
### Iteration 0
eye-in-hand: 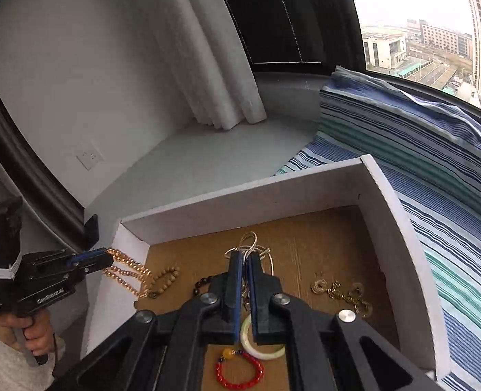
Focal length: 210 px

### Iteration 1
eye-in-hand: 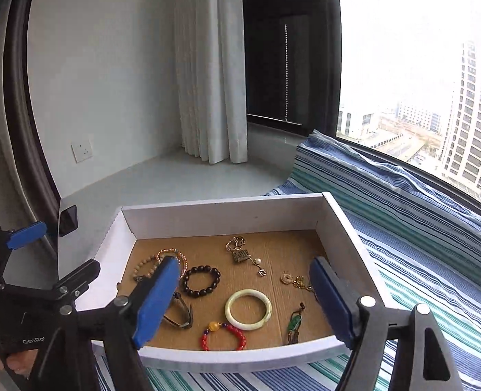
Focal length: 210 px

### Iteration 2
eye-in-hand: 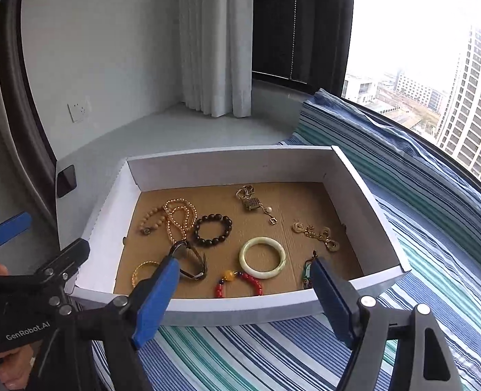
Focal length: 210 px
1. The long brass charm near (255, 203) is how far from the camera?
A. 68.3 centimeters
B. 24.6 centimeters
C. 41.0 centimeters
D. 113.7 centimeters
C
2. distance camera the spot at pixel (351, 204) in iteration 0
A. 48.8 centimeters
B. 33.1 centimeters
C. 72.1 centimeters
B
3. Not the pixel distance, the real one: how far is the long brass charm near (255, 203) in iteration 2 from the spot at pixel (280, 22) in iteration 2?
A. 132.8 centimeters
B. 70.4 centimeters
B
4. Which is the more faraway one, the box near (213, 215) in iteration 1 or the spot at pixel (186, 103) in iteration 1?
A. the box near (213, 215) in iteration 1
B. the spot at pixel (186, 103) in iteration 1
B
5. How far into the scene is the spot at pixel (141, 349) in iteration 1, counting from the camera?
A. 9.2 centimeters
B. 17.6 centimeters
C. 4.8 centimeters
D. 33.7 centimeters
B
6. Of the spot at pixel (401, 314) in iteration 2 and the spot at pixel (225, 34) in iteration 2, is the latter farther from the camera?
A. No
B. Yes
B
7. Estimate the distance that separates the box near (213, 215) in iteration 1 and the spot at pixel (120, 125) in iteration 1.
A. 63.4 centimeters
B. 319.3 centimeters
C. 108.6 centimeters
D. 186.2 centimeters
A
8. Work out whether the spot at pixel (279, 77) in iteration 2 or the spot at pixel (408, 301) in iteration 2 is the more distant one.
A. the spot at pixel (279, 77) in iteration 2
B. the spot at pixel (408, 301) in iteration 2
A
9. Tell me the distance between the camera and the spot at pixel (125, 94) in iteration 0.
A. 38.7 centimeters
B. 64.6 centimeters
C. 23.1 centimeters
B
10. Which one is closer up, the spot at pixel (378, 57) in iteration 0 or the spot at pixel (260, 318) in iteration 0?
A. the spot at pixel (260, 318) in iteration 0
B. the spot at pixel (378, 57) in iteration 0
A
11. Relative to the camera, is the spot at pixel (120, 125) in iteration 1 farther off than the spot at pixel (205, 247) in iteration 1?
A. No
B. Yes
B
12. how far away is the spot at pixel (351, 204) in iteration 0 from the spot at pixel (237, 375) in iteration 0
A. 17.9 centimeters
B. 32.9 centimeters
B
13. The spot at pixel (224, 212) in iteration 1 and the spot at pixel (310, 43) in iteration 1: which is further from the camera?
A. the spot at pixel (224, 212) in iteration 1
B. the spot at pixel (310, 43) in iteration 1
B
